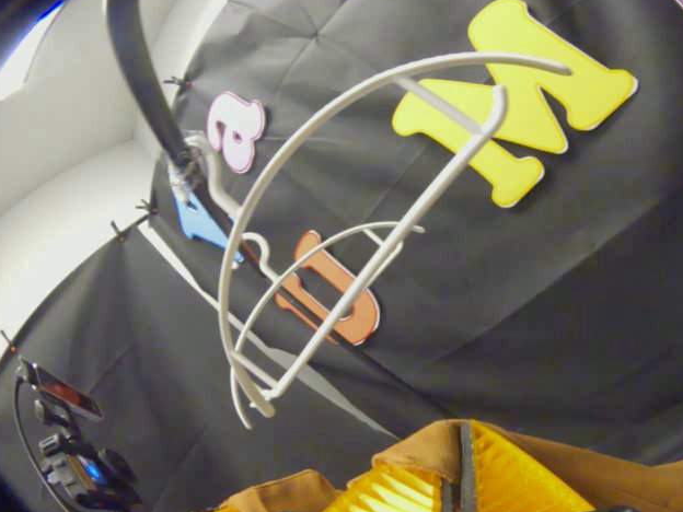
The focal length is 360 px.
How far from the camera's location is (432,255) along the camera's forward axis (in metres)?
0.65

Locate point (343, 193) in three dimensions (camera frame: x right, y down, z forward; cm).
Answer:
(-0.1, -14.1, 69.0)

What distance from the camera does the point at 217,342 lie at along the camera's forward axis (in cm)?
86.1

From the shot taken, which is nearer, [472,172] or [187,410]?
[472,172]

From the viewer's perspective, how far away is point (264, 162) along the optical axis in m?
0.77

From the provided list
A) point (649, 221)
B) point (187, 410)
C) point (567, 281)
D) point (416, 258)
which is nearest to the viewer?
point (649, 221)

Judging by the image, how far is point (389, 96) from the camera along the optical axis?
556 millimetres

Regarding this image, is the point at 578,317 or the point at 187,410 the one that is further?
the point at 187,410

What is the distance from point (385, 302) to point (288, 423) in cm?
45.9

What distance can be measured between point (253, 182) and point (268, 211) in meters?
0.09

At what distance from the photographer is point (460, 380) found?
28.88 inches

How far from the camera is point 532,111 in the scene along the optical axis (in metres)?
0.44

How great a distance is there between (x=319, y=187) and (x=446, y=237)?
28.7 cm

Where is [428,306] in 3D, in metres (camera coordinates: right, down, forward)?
(0.180, 0.121, 0.710)

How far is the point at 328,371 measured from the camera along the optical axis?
977 millimetres

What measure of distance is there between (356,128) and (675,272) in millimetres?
672

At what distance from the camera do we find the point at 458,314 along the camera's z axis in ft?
2.23

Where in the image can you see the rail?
[137,59]
